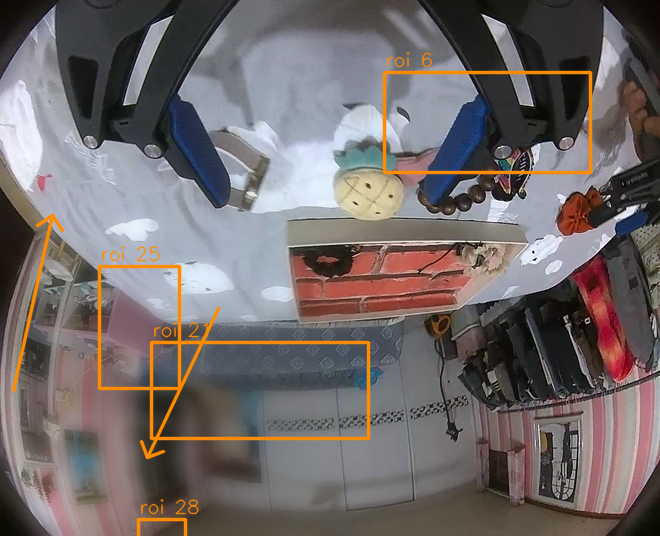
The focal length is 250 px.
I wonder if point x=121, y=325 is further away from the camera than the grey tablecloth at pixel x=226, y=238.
Yes.
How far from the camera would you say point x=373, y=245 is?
Point x=373, y=245 lies at roughly 12.7 inches from the camera.
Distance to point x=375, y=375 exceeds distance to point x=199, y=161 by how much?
The depth of point x=375, y=375 minus the depth of point x=199, y=161 comes out to 99.1 inches.
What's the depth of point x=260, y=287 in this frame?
From where the picture was taken, point x=260, y=287 is about 15.5 inches away.
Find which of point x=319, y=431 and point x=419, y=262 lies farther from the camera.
Looking at point x=319, y=431 and point x=419, y=262, the one further back is point x=319, y=431.
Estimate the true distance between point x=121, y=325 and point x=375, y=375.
Point x=121, y=325 and point x=375, y=375 are 95.2 inches apart.
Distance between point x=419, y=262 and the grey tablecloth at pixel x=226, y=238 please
Going straight from point x=419, y=262 to the grey tablecloth at pixel x=226, y=238 covers 10.7 inches.
